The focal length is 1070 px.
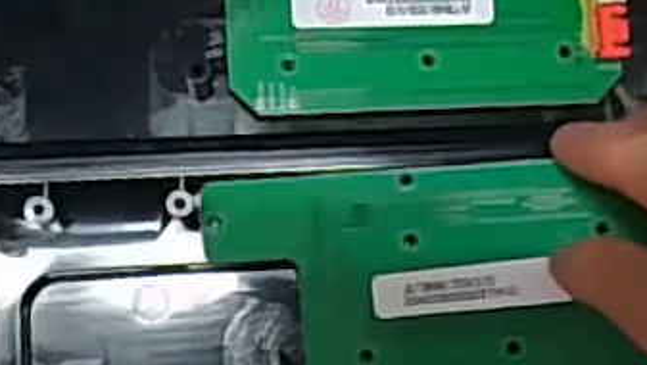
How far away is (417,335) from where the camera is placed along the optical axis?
0.814 feet

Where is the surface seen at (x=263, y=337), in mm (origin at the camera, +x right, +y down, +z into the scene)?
(-14, 37, 257)

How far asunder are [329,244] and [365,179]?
0.057 feet

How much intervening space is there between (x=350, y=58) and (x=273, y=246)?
0.049 m

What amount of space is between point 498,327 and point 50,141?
0.378ft

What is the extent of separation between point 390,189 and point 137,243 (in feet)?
0.203

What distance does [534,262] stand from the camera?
0.244 m

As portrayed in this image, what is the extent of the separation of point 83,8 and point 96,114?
27 mm

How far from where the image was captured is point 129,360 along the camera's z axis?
10.02 inches

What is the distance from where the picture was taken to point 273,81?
25.8 cm

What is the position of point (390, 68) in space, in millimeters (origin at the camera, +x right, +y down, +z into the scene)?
(16, -28, 260)

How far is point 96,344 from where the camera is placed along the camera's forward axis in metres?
0.256

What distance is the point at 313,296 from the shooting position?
25.0cm

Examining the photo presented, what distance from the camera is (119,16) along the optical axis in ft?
0.878

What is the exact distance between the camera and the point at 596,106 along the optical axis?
0.263 metres

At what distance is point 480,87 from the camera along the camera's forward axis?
0.263 meters

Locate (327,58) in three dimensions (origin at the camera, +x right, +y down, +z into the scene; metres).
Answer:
(0.001, -0.030, 0.259)

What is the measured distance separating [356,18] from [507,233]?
0.211ft
